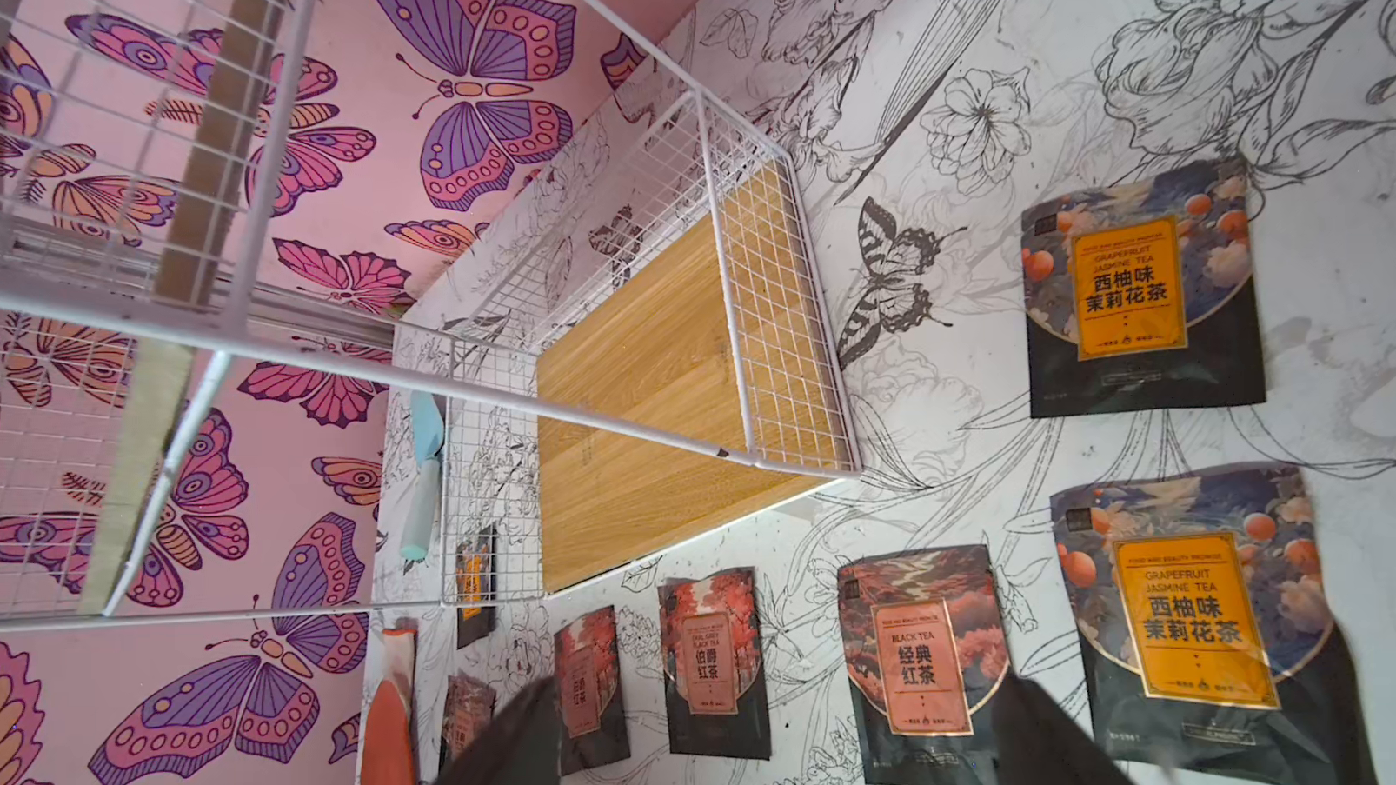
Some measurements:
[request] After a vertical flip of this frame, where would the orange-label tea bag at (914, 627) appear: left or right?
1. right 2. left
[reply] 1.
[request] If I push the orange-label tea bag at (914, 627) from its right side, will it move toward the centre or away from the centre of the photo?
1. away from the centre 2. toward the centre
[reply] 2.
